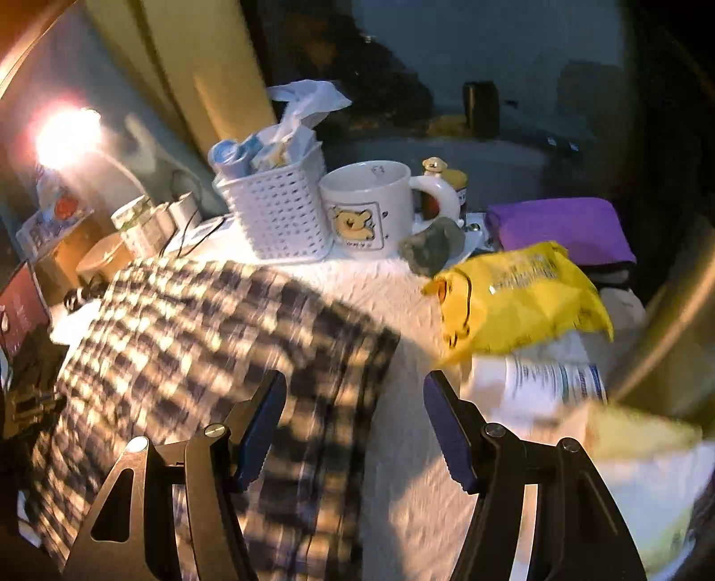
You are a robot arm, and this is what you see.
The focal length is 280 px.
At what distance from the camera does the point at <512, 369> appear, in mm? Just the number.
141

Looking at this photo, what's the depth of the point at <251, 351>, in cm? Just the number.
19.7

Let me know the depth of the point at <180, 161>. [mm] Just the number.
299

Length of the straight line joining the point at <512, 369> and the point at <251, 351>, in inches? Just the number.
7.1

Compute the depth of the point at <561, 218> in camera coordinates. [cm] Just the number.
24.2

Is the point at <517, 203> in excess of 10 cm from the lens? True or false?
true

